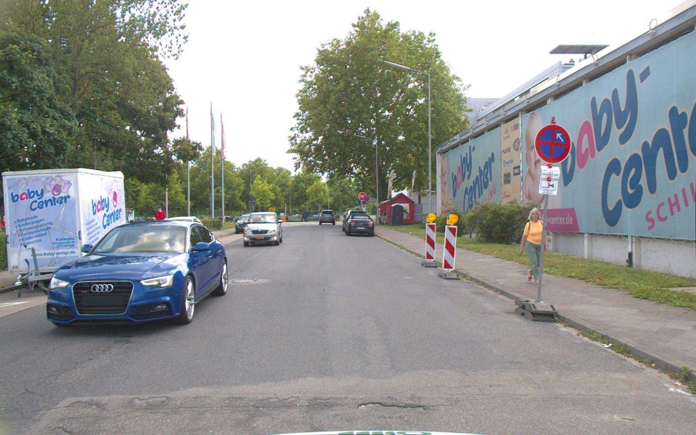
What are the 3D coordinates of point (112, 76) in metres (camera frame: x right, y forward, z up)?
(-14.99, 36.37, 8.16)

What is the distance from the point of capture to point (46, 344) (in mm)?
7057

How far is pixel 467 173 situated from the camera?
44430mm

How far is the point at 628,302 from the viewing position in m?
9.66

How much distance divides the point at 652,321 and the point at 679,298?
223cm

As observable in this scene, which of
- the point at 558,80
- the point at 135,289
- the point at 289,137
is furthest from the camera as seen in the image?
the point at 289,137

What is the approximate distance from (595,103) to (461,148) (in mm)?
22850

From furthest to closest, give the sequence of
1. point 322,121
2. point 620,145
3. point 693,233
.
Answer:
point 322,121 → point 620,145 → point 693,233

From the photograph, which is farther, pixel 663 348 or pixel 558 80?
pixel 558 80

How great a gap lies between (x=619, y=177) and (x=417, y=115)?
1699 inches

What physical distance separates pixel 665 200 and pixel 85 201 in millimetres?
17087

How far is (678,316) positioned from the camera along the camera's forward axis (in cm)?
839

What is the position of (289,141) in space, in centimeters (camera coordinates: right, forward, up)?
(-793, 7168, 850)

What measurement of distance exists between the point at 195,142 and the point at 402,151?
68.9ft

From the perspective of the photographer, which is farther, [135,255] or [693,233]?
[693,233]

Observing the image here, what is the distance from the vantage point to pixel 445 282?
520 inches

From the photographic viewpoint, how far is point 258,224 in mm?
27311

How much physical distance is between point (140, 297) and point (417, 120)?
178 feet

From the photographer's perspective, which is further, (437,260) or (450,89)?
(450,89)

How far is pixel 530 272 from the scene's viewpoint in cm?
1301

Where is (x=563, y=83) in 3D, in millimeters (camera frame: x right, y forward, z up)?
(9384, 26247, 5556)

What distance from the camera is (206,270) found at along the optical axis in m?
9.32

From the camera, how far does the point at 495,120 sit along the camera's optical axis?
36.4m
